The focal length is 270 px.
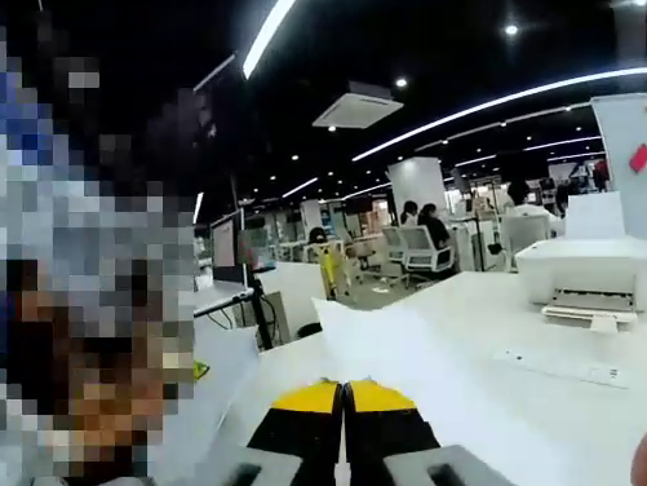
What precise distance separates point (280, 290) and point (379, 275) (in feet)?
9.358

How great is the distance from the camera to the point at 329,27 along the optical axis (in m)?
1.905

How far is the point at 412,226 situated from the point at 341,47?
2.217 m

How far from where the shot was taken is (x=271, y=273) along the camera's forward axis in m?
2.244

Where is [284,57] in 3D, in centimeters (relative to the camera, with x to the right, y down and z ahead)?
(-42.5, -189.4, 228.5)

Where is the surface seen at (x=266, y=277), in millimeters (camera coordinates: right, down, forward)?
(-454, 269, 2121)

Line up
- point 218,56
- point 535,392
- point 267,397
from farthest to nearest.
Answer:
point 218,56 > point 267,397 > point 535,392

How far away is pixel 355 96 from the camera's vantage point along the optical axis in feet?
9.301

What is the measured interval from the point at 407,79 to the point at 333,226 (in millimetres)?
3125

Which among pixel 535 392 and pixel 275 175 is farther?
pixel 275 175

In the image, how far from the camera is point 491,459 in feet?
0.619

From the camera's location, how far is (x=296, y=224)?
528.0 cm

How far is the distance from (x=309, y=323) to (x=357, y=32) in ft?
8.898

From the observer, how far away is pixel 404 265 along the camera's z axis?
341.6 centimetres

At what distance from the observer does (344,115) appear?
11.004 ft

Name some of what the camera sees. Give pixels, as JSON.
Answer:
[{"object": "white printer", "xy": [586, 275]}]

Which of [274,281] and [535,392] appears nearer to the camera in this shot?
[535,392]

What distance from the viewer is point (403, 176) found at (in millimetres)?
5276
